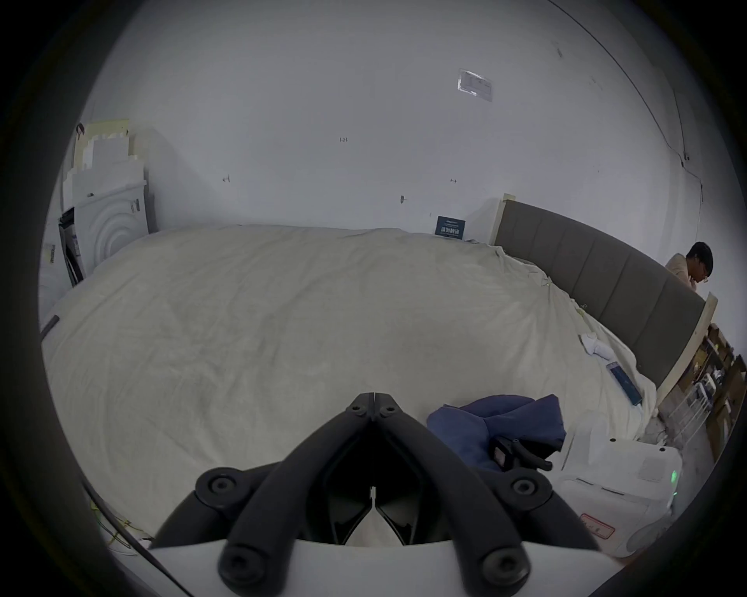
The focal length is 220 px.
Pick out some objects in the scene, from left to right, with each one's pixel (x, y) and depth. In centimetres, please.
1. dark blue sign: [450, 227]; 118.5 cm
2. blue cloth: [468, 430]; 20.8 cm

